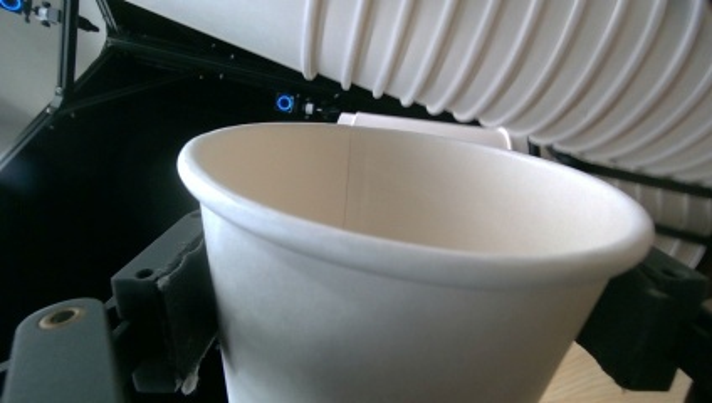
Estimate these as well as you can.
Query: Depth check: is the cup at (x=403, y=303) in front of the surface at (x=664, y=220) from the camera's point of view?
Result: Yes
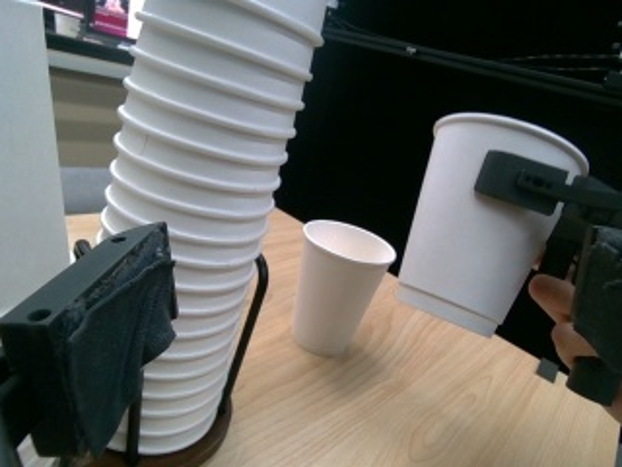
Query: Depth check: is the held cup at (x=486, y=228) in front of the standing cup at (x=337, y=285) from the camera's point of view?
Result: Yes
